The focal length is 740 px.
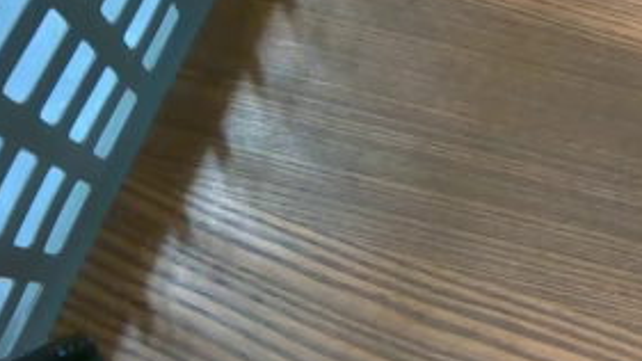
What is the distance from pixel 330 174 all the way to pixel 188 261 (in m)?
0.07

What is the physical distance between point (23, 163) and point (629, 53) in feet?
0.78

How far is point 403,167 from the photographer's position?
0.32 meters

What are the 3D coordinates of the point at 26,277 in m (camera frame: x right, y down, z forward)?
(-0.093, 0.031, 0.268)

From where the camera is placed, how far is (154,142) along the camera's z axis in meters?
0.34

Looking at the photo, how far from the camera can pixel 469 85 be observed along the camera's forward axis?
0.32m

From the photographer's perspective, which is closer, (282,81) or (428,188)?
(428,188)

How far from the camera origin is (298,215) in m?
0.32

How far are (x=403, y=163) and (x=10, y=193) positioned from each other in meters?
0.15

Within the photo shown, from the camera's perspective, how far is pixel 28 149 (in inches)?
9.22

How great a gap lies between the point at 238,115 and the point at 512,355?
0.15 meters

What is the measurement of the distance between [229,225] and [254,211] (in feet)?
0.04

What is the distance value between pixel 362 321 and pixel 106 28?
145mm

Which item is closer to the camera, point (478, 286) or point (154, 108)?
point (478, 286)

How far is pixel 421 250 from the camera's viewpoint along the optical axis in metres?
0.31

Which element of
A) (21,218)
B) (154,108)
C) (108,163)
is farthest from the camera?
(154,108)

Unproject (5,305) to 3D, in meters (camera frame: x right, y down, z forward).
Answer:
(-0.097, 0.038, 0.262)

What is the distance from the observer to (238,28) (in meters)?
0.34

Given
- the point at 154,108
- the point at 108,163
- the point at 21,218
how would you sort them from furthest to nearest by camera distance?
the point at 154,108
the point at 108,163
the point at 21,218

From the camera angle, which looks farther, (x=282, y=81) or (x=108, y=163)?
(x=282, y=81)

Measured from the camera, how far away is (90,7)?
0.764 ft

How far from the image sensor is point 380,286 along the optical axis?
306 millimetres

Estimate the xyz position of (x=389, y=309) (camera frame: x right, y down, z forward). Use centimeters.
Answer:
(2.8, 5.1, 30.3)
